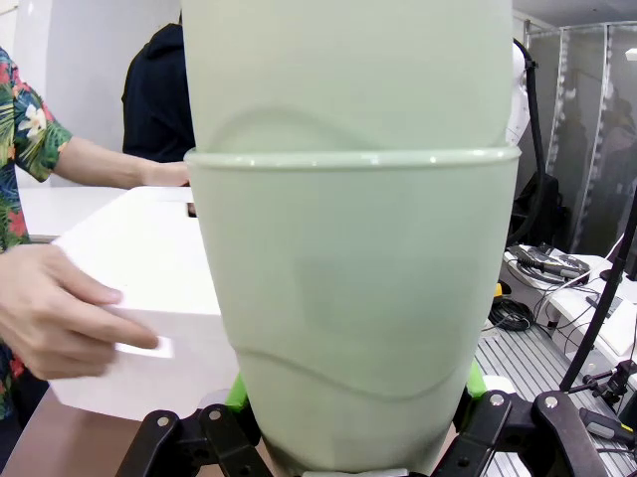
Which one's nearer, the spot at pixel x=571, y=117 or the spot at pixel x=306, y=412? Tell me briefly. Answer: That's the spot at pixel x=306, y=412.
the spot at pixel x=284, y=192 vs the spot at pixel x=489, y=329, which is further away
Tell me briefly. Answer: The spot at pixel x=489, y=329 is more distant.
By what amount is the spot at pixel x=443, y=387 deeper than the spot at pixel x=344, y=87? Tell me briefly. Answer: My estimate is 29 mm.
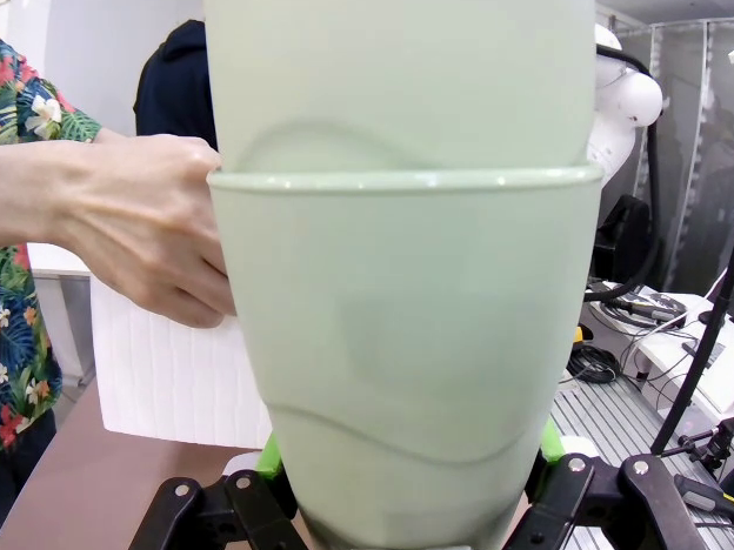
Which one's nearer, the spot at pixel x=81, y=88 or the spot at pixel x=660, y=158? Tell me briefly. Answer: That's the spot at pixel x=81, y=88.
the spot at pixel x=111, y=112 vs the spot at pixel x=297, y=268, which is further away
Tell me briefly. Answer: The spot at pixel x=111, y=112 is more distant.
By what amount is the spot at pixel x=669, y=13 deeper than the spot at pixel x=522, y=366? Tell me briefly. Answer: My estimate is 2273 mm.
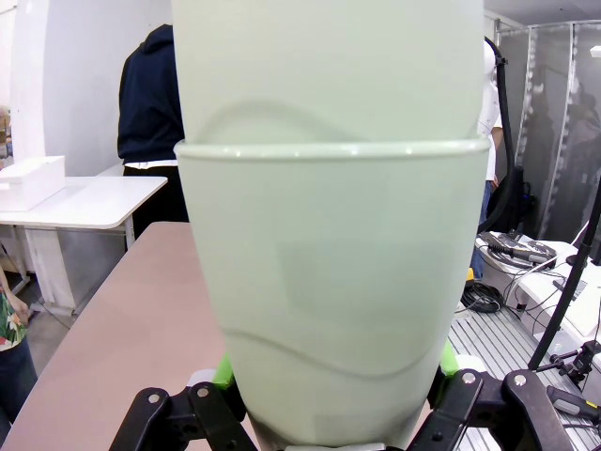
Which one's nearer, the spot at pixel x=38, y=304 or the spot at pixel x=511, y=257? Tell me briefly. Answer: That's the spot at pixel x=511, y=257.
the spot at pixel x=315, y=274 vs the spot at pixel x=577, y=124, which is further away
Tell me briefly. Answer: The spot at pixel x=577, y=124 is more distant.
